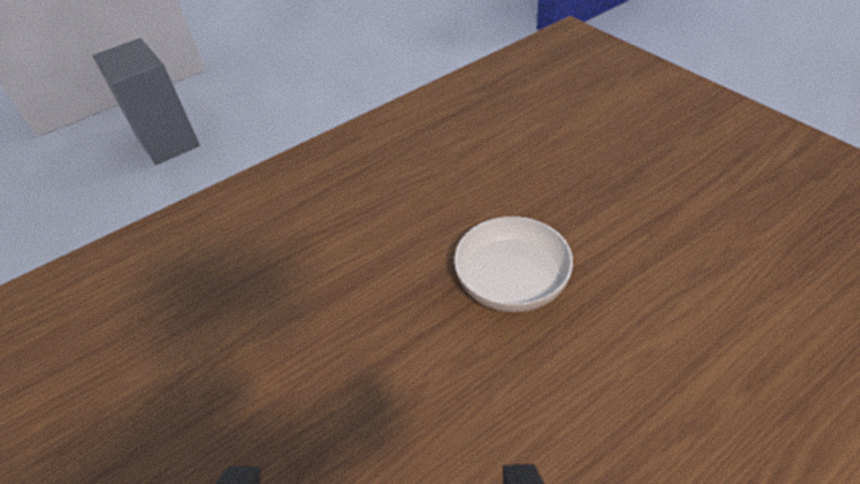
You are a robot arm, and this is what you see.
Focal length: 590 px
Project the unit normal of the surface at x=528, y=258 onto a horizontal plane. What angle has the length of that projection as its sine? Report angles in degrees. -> 0°
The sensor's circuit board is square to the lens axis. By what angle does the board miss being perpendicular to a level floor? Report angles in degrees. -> 47°
